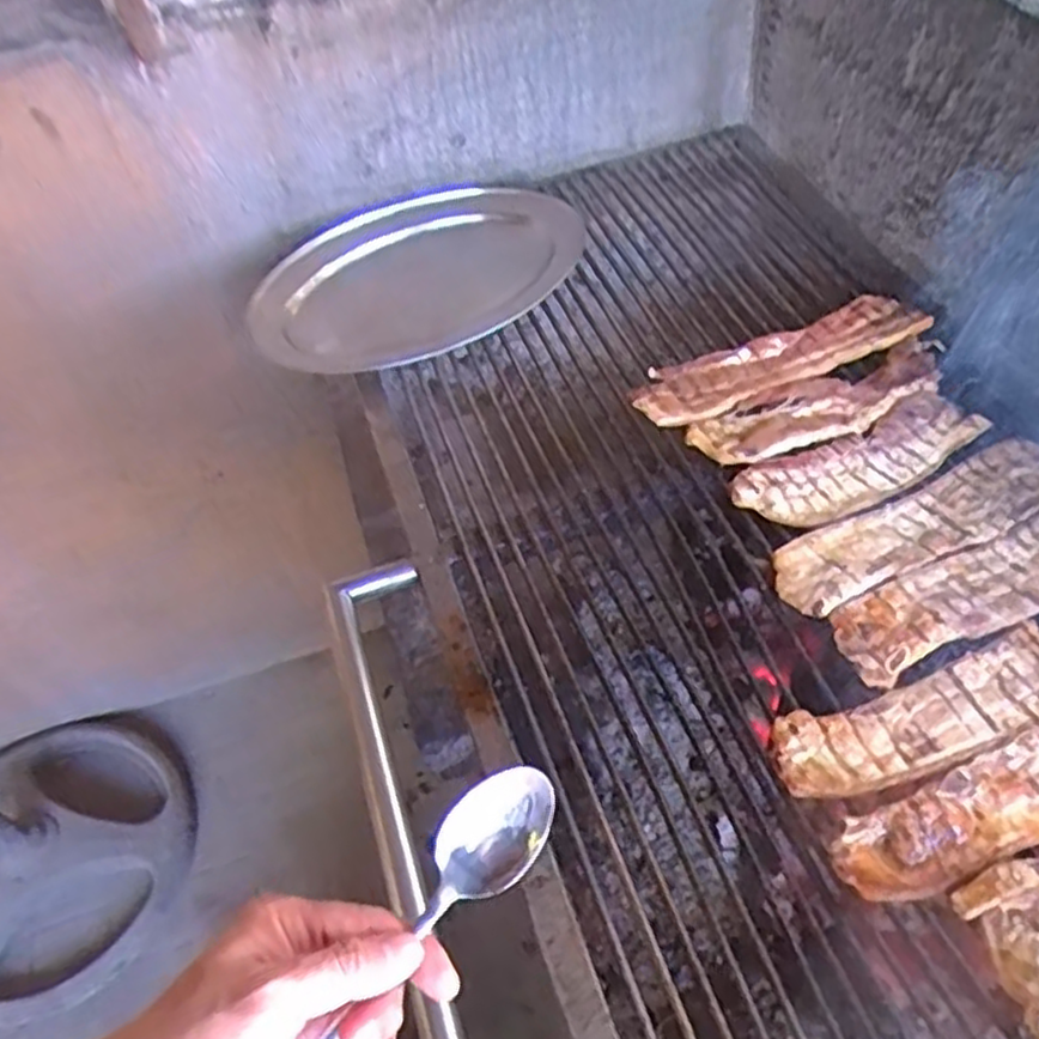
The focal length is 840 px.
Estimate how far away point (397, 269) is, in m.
0.906
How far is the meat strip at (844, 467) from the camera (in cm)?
71.7
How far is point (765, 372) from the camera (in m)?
0.802
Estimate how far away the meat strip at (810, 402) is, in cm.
76.5
